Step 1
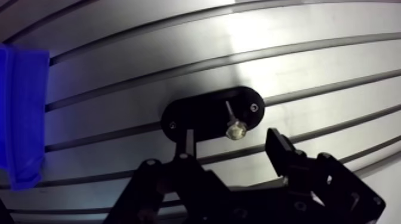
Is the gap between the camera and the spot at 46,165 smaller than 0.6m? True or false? True
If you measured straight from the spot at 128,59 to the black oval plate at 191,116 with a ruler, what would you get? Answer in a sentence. Going straight from the spot at 128,59 to the black oval plate at 191,116 covers 0.085m.
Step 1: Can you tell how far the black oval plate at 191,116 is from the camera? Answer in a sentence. Relative to the camera, the black oval plate at 191,116 sits at a depth of 0.223m.
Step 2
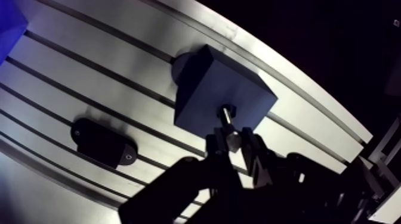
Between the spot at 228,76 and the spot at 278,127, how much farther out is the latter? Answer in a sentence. The difference in camera distance, the spot at 278,127 minus the spot at 228,76, is 0.113m.
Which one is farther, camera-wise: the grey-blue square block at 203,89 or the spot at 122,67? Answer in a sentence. Checking the grey-blue square block at 203,89 against the spot at 122,67, the farther from the camera turns out to be the spot at 122,67.
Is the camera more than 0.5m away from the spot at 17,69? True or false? False
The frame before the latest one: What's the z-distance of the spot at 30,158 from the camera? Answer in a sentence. Looking through the camera, the spot at 30,158 is about 0.217m away.
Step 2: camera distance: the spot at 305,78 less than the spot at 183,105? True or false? False
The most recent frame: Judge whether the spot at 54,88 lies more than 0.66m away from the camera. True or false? False
